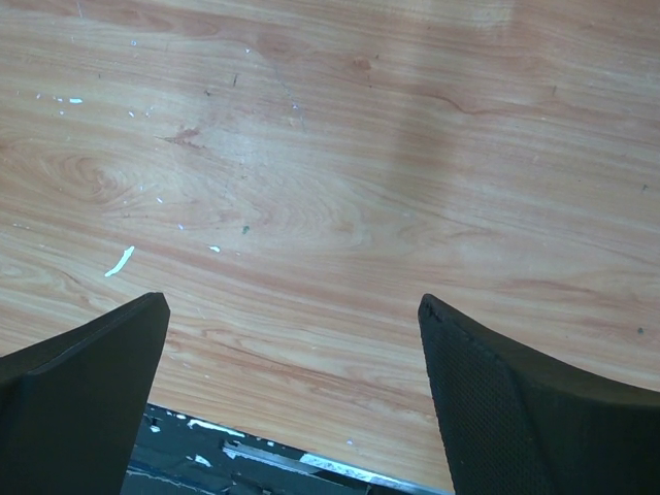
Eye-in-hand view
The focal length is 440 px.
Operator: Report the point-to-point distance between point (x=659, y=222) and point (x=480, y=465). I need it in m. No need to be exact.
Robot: 0.21 metres
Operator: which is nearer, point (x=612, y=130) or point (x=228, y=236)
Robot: Point (x=612, y=130)
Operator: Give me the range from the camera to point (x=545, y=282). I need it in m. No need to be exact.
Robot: 0.26 metres
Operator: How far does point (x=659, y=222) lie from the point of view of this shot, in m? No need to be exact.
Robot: 0.24 metres
